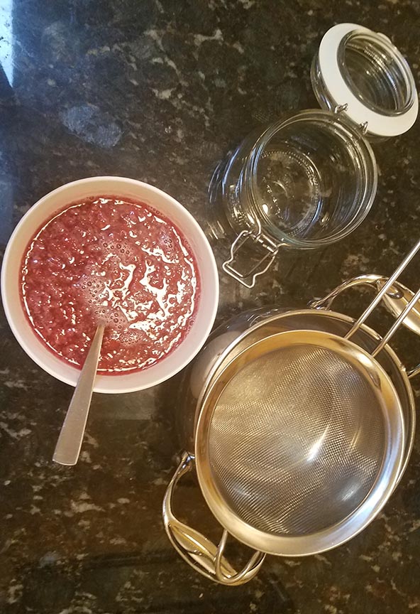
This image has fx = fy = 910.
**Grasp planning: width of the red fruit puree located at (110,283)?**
approx. 123 millimetres

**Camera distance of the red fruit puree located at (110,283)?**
approx. 616 millimetres

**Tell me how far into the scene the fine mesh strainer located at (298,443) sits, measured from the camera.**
approx. 658 millimetres

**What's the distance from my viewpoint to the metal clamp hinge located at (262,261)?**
approx. 671 millimetres

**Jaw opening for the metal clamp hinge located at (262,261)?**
approx. 32 millimetres

